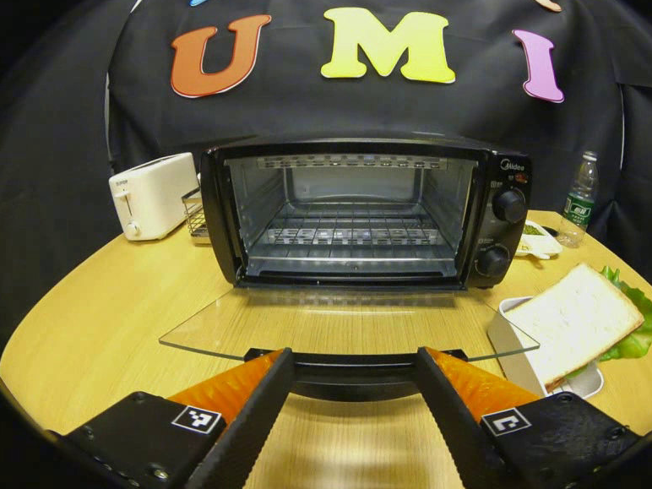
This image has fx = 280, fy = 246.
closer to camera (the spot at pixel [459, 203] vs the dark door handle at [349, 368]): the dark door handle at [349, 368]
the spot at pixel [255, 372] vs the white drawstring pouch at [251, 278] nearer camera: no white drawstring pouch in view
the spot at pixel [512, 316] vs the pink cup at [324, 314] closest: no pink cup in view
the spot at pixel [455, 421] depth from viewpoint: 7 cm
